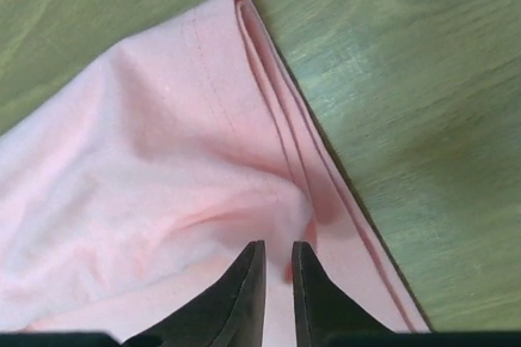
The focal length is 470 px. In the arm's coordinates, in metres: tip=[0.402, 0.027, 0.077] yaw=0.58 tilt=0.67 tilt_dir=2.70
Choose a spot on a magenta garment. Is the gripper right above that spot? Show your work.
Magenta garment: pixel (178, 152)
Going straight down, the gripper lands at: (333, 198)
Error right in the image ~ -0.070 m
Error up in the image ~ 0.016 m
Image right, in the arm's axes = (cos(yaw), sin(yaw)) = (cos(0.58), sin(0.58)) = (0.836, 0.548)
Image up, in the arm's axes = (-sin(yaw), cos(yaw)) = (-0.548, 0.836)
Move = error right * image right + error up * image up = -0.070 * (0.836, 0.548) + 0.016 * (-0.548, 0.836) = (-0.067, -0.025) m
New position = tip + move = (0.402, 0.027) + (-0.067, -0.025) = (0.335, 0.002) m
Distance to move = sqrt((-0.067)**2 + (-0.025)**2) = 0.072 m
Lined up (within 0.02 m)? 0.072 >= 0.02, so no
